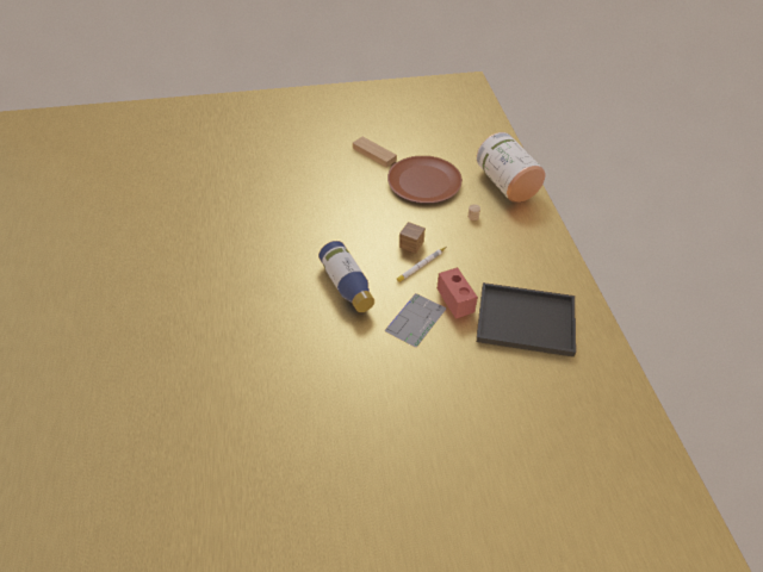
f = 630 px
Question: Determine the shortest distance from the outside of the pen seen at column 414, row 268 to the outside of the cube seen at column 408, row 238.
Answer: approx. 20 mm

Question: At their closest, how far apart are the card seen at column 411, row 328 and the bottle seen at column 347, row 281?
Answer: approx. 34 mm

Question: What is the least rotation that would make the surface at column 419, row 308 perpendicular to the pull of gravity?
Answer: approx. 0°

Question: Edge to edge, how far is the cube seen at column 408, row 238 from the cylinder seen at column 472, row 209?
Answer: approx. 94 mm

